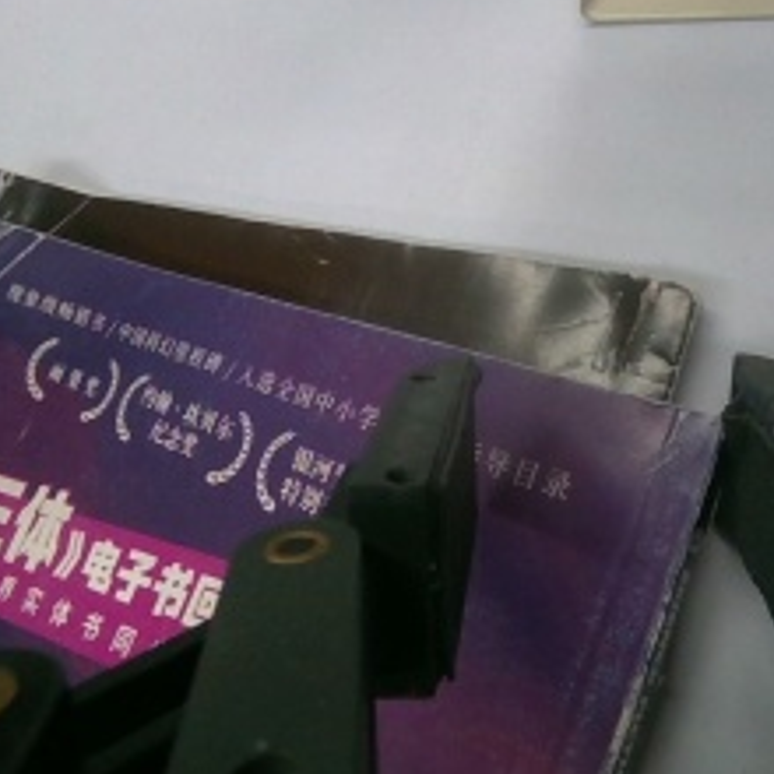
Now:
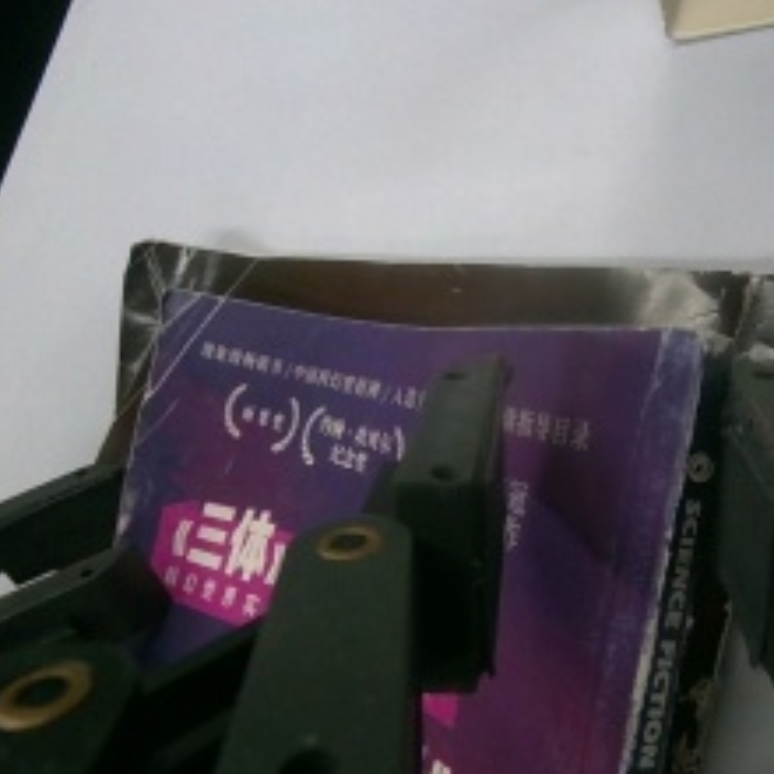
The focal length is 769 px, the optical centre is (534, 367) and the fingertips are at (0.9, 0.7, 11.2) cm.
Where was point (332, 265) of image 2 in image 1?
[181, 215]
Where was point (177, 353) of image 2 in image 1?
out of view
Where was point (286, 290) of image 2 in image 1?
[121, 235]
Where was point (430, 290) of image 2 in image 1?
[293, 257]
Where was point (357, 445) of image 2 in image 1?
[185, 424]
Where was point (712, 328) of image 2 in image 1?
[605, 335]
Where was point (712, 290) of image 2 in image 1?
[608, 293]
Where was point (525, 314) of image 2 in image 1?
[396, 297]
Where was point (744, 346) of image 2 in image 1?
[633, 356]
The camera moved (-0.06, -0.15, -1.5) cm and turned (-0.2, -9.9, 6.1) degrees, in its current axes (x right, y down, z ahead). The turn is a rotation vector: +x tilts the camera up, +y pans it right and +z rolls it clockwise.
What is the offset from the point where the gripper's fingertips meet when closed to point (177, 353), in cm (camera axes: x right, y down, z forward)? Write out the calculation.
Same point in image 1: out of view, so can't triangulate
Estimated depth ≈ 21.5 cm
Right of the camera = (x - centre x) × depth / focal length = (177 - 534) × 21.5 / 769 = -10.0 cm
Down from the camera = (y - centre y) × depth / focal length = (353 - 367) × 21.5 / 769 = -0.4 cm
From the fingertips = (right, down, depth) - fingertips = (-10.0, -0.4, 21.5) - (0.9, 0.7, 11.2) = (-10.9, -1.1, 10.3) cm
Between the fingers? no
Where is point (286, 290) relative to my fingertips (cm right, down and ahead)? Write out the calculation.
Same point in image 1: (121, 235)
Lens distortion: small, but the shift is too small to rely on once the turn is undone
Estimated depth ≈ 20.4 cm
Right of the camera = (x - centre x) × depth / focal length = (286 - 534) × 20.4 / 769 = -6.6 cm
Down from the camera = (y - centre y) × depth / focal length = (290 - 367) × 20.4 / 769 = -2.0 cm
From the fingertips = (right, down, depth) - fingertips = (-6.6, -2.0, 20.4) - (0.9, 0.7, 11.2) = (-7.5, -2.7, 9.2) cm
Between the fingers? no
